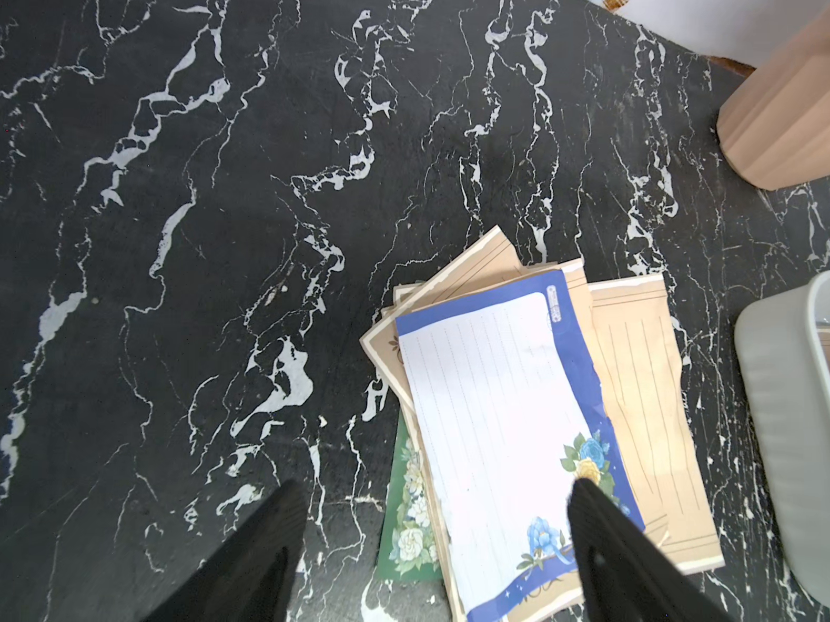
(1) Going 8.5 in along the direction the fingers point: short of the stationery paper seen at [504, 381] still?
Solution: Nope
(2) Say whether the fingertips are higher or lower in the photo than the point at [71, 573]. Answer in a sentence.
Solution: In the photo, the fingertips appear higher than the point at [71, 573].
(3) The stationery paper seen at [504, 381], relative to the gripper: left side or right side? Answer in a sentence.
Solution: For the stationery paper seen at [504, 381], it's right.
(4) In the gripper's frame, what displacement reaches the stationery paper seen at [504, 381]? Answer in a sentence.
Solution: Go 1.6 in to the right, 2.3 in down and 4.6 in forward.
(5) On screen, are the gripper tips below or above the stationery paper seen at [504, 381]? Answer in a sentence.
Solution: The gripper tips appear below the stationery paper seen at [504, 381] in the 2D image.
